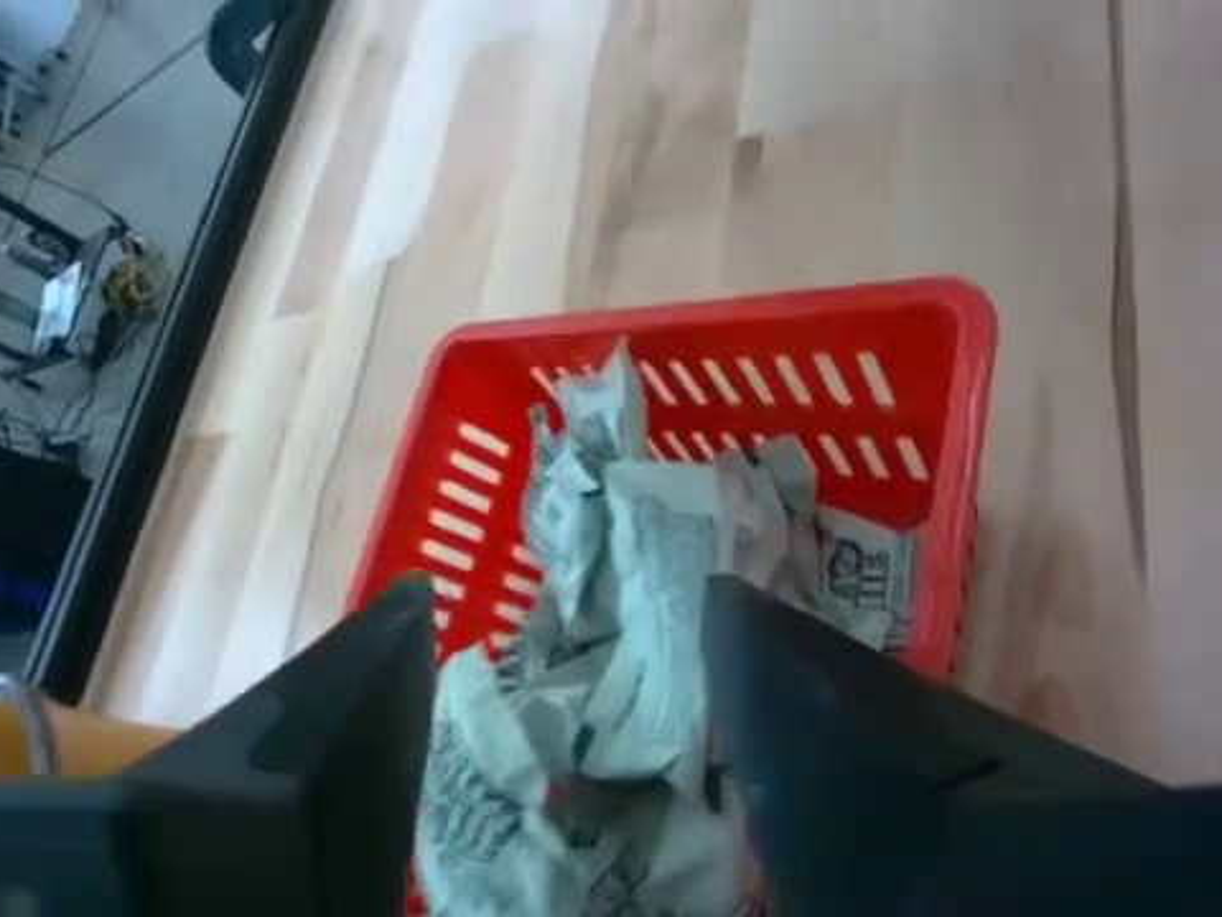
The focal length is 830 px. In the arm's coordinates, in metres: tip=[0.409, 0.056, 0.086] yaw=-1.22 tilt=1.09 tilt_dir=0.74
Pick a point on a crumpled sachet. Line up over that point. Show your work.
Crumpled sachet: pixel (622, 599)
Where the gripper would land: (657, 665)
Offset right in the image ≈ -0.005 m
Offset up in the image ≈ 0.012 m
Image right, in the arm's axes = (cos(yaw), sin(yaw)) = (cos(-1.22), sin(-1.22)) = (0.344, -0.939)
Image up, in the arm's axes = (-sin(yaw), cos(yaw)) = (0.939, 0.344)
Move = offset right × image right + offset up × image up = -0.005 × (0.344, -0.939) + 0.012 × (0.939, 0.344) = (0.010, 0.009) m
Goal = tip + move = (0.409, 0.056) + (0.010, 0.009) = (0.419, 0.065) m
Distance to move = √(0.010² + 0.009²) = 0.013 m
Lined up to begin with (within 0.02 m)? 0.013 < 0.02, so yes
